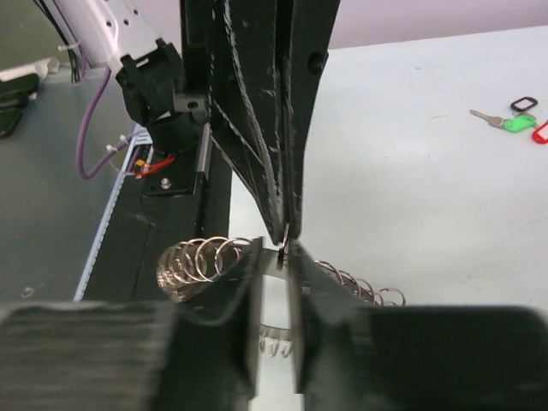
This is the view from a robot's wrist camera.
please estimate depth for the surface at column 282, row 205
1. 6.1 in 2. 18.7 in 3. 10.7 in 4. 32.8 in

1

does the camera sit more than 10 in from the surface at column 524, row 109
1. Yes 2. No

1

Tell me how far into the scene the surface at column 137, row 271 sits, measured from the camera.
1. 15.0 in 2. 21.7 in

1

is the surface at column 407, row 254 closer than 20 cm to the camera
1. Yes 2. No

2

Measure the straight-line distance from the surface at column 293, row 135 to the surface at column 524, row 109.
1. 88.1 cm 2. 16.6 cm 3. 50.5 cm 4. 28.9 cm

3

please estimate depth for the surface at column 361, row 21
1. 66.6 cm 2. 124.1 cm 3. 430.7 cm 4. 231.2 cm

1

